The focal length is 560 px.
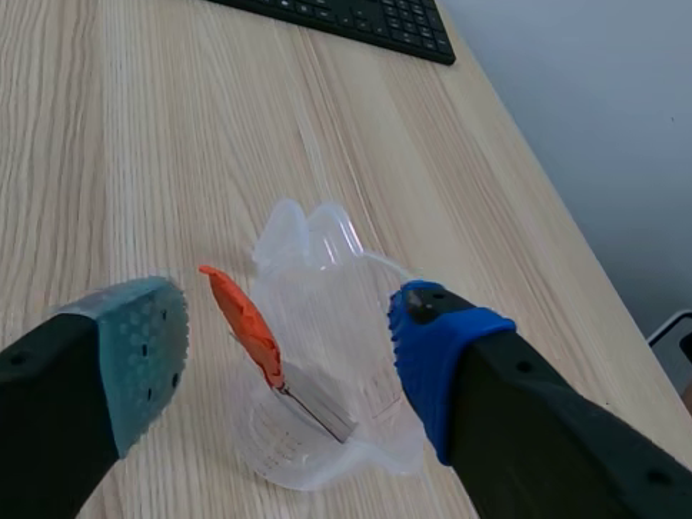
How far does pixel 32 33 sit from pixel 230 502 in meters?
0.336

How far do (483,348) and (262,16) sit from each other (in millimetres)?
478

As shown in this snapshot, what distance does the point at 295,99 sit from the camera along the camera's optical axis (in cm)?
45.2

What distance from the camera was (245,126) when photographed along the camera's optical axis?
40.8 cm

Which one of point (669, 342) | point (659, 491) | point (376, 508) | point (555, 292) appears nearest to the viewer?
point (659, 491)

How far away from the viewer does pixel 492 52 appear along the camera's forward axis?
2.315 ft

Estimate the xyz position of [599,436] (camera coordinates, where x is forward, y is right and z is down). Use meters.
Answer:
(0.078, 0.036, 0.025)

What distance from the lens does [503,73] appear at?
0.714 m

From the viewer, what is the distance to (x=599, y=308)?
0.445 metres

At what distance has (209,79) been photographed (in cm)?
42.5

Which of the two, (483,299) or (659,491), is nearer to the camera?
(659,491)

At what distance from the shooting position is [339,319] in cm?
27.4

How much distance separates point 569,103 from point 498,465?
27.36 inches

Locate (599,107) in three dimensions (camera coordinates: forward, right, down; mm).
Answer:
(694, 311, -185)

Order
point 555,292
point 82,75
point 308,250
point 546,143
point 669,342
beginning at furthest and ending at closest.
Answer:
point 546,143 → point 669,342 → point 555,292 → point 82,75 → point 308,250

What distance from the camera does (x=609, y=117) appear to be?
2.280 feet

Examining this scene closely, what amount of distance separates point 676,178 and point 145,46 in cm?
63.2

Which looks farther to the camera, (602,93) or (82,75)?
(602,93)

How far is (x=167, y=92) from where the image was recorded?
397 millimetres

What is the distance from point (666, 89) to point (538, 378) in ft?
2.255

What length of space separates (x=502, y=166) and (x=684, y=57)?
0.294 meters

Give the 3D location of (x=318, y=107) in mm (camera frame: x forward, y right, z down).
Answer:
(457, -23, -122)

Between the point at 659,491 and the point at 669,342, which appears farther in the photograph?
the point at 669,342
